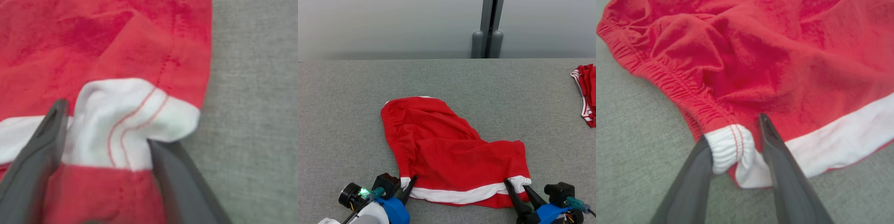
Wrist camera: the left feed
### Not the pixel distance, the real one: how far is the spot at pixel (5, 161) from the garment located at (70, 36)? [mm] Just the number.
76

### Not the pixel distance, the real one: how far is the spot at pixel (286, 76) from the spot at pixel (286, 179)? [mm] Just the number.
42

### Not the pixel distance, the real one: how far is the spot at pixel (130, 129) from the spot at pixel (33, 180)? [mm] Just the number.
38

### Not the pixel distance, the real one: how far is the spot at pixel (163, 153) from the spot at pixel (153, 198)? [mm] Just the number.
17

